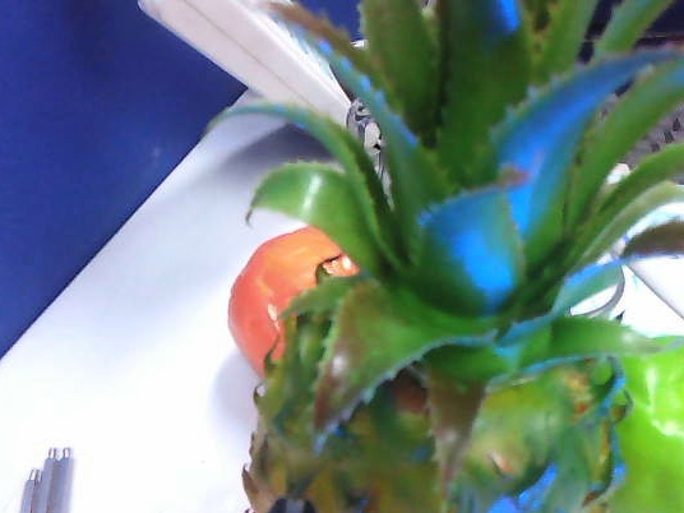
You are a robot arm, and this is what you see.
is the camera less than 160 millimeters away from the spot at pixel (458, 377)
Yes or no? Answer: Yes.
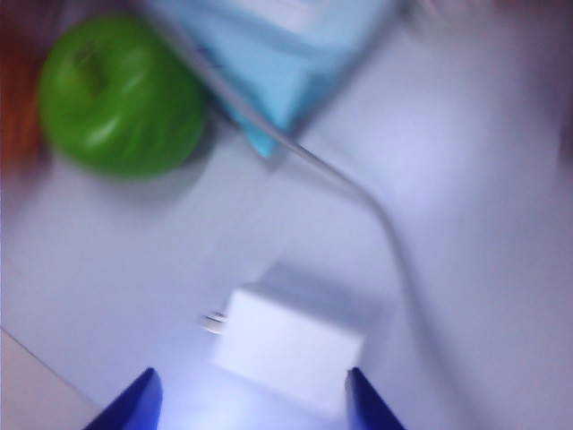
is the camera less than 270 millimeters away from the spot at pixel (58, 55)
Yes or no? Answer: Yes.
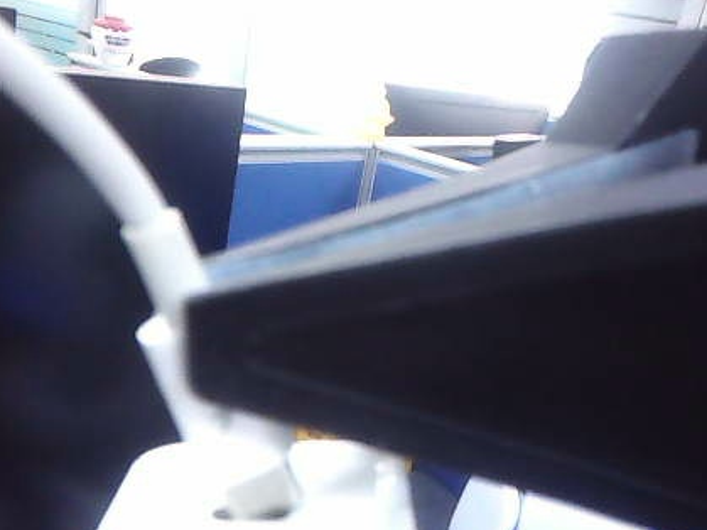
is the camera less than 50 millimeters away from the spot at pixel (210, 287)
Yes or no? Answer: No.
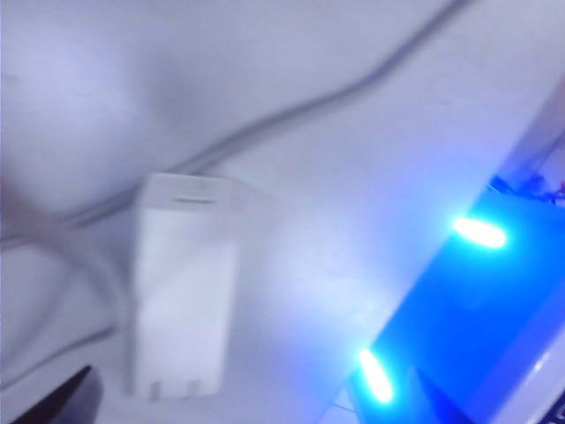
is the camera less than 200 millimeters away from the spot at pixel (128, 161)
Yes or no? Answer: Yes.
